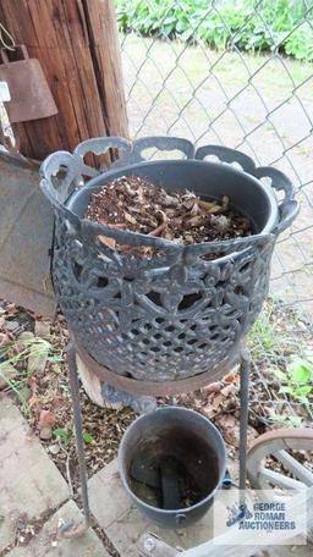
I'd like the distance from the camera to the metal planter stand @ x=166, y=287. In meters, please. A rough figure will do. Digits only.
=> 1.0
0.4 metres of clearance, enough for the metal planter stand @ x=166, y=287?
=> Yes
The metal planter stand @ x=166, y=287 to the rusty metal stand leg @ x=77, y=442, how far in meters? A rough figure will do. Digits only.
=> 0.4
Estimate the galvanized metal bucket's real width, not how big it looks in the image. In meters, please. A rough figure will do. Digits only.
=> 0.2
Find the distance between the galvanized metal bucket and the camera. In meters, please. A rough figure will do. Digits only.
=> 1.4
